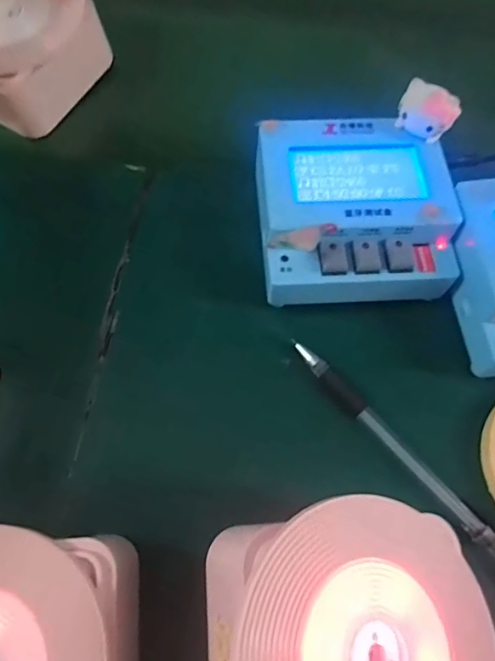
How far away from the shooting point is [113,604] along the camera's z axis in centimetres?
18.5

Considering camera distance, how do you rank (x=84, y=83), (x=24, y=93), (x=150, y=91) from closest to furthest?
(x=24, y=93) < (x=84, y=83) < (x=150, y=91)

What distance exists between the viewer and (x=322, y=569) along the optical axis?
161 millimetres

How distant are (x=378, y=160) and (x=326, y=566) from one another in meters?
0.21

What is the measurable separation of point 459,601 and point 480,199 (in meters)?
0.19

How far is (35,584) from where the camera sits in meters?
0.18

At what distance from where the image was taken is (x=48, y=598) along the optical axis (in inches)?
7.08

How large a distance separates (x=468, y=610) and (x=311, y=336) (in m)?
0.14

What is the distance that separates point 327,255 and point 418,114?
0.299ft

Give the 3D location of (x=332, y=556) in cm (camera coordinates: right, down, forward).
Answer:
(3.0, 7.8, 16.4)

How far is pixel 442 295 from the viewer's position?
0.27 metres

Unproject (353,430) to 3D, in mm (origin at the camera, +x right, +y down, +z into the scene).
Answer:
(56, 53, 251)

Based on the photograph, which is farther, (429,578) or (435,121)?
(435,121)

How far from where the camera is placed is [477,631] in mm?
175

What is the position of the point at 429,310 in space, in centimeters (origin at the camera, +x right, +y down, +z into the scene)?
(10.3, -1.2, 27.1)

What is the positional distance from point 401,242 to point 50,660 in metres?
0.24

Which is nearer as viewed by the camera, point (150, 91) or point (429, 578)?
point (429, 578)

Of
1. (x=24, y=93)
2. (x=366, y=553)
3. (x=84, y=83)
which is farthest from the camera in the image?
(x=84, y=83)

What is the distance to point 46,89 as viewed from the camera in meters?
0.32

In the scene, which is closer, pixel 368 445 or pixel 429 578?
pixel 429 578

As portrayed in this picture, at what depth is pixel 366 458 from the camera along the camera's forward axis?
246mm

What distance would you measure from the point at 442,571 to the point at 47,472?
19.4 centimetres

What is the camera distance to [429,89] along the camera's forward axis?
251 mm
